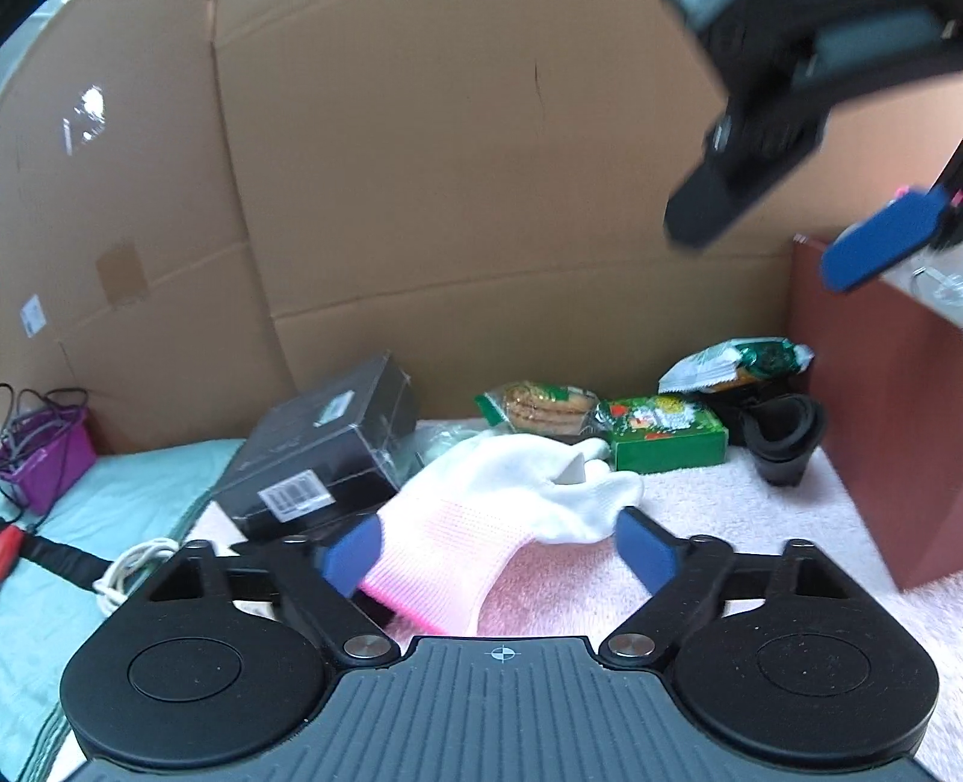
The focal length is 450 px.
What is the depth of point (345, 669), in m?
0.06
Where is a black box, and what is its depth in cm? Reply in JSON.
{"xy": [331, 452], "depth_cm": 19.8}
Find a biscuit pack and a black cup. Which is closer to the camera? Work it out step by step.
Biscuit pack: at (542, 406), depth ≈ 25.1 cm
Black cup: at (783, 440), depth ≈ 18.7 cm
Comparison: 18.7 < 25.1
Closer: black cup
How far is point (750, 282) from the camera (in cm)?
24.7
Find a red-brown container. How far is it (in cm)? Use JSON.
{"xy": [873, 421], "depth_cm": 15.6}
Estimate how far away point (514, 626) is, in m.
0.17
